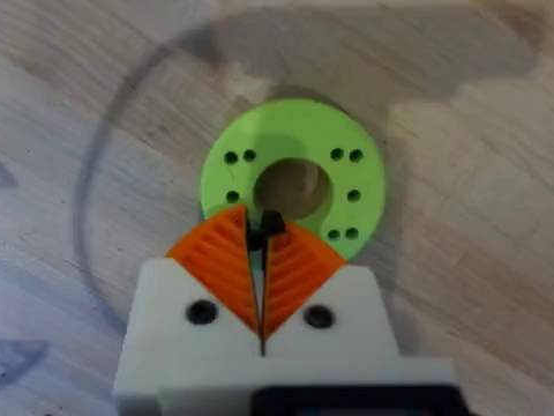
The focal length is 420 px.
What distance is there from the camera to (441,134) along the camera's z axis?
211mm

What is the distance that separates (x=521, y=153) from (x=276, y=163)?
0.121 m

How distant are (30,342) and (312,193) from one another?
18.9 centimetres

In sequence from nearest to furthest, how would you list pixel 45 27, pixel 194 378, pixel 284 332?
pixel 194 378, pixel 284 332, pixel 45 27

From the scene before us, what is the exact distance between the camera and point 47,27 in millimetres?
188

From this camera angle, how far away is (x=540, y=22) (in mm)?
195

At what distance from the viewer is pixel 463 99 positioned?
206 mm

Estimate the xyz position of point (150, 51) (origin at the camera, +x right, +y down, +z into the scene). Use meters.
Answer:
(-0.059, -0.073, 0.193)

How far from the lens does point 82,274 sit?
0.231m

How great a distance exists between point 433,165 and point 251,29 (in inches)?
4.38

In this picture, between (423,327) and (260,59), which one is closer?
(260,59)

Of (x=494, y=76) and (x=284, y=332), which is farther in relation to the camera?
(x=494, y=76)

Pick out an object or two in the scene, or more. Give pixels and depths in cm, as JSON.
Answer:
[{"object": "green disc", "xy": [294, 184], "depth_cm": 21.5}]

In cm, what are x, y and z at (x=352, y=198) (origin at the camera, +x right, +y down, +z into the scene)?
(3.7, -0.5, 21.2)

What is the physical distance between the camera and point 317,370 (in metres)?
0.115

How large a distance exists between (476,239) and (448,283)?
0.094ft

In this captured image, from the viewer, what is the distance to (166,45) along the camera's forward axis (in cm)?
19.3

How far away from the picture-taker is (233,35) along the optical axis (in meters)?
0.192
